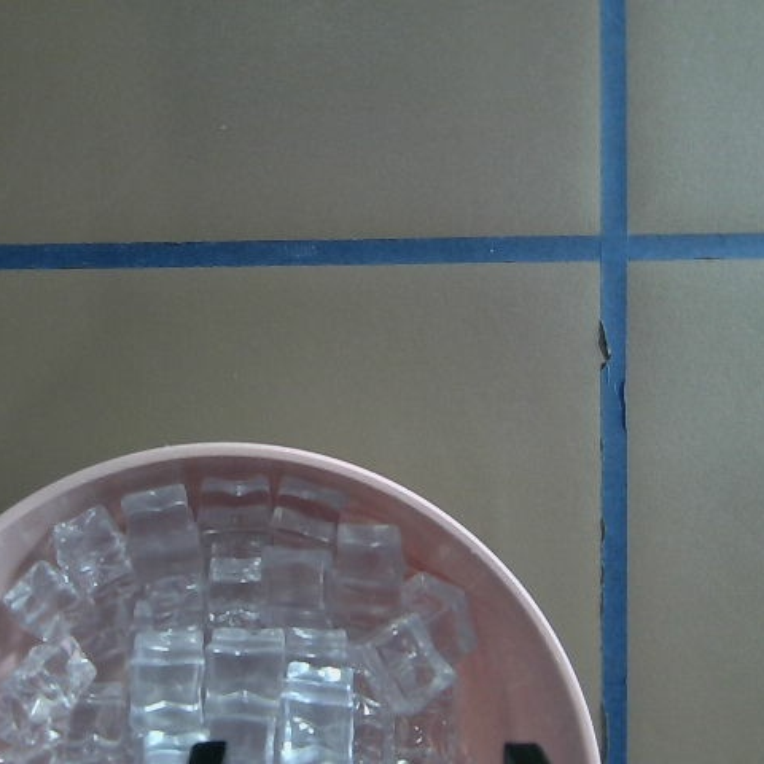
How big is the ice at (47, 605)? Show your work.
Actual size ~ 2.2 cm
Endpoints: (20, 578), (67, 625)
Size in pixels = sqrt((67 - 20)**2 + (625 - 578)**2) = 66 px
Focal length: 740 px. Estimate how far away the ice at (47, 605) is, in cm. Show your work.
Depth = focal length * actual size / size in pixels = 740 * 2.2 / 66 = 24.7 cm
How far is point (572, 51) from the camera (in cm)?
28.7
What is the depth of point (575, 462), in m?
0.291
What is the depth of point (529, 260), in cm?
28.9
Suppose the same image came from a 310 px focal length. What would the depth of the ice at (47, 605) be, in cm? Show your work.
Depth = focal length * actual size / size in pixels = 310 * 2.2 / 66 = 10.3 cm
